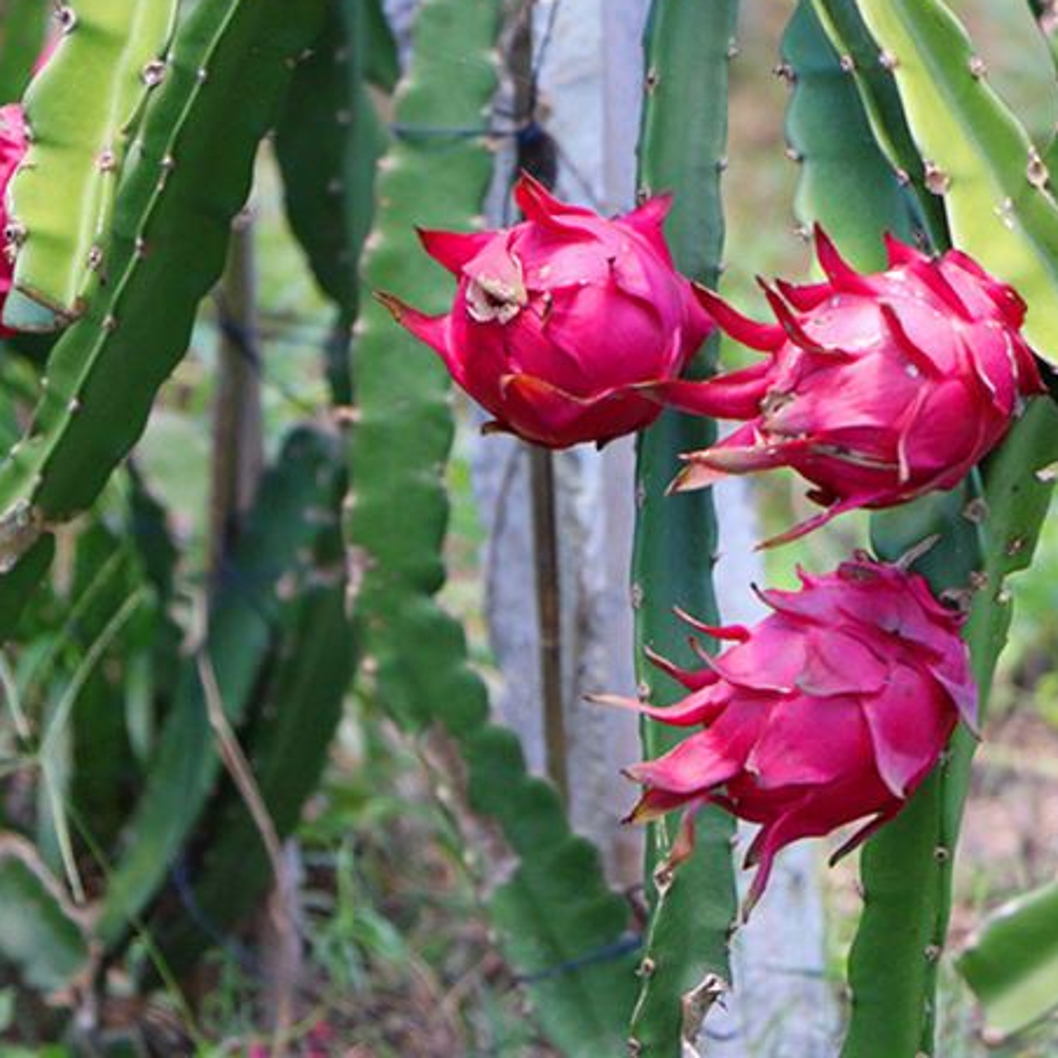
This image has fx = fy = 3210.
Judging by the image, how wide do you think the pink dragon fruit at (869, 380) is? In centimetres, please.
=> 11 cm.
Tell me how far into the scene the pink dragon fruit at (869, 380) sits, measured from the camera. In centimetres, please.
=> 123 cm.
